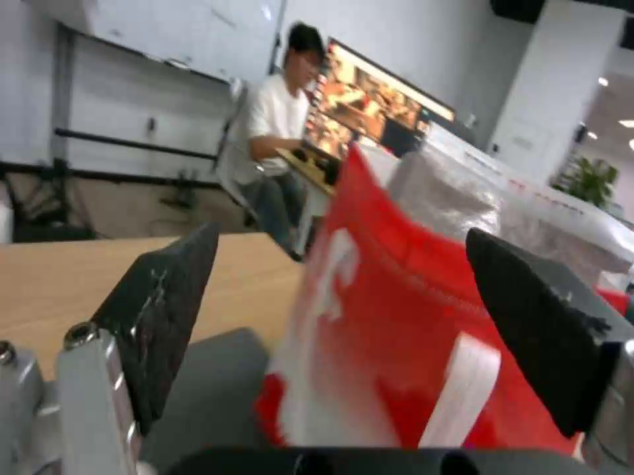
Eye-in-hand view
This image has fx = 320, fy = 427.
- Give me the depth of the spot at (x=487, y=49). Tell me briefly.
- The spot at (x=487, y=49) sits 513 cm from the camera.
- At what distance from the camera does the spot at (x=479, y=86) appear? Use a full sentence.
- The distance between the lens and the spot at (x=479, y=86) is 520 cm.
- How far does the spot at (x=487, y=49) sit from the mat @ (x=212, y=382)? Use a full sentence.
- The actual distance between the mat @ (x=212, y=382) and the spot at (x=487, y=49) is close to 604 cm.
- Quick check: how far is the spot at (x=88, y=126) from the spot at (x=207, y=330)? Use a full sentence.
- The estimated distance from the spot at (x=207, y=330) to the spot at (x=88, y=126) is 252 cm.
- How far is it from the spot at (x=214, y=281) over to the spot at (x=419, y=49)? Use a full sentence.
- Between the spot at (x=214, y=281) and the spot at (x=419, y=49), the distance is 460 cm.
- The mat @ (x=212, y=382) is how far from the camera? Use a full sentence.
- The distance from the camera to the mat @ (x=212, y=382) comes out to 42 cm.
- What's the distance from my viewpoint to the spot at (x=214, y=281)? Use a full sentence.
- Seen from the camera, the spot at (x=214, y=281) lies at a depth of 60 cm.
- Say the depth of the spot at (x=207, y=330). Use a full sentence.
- The spot at (x=207, y=330) lies at roughly 49 cm from the camera.
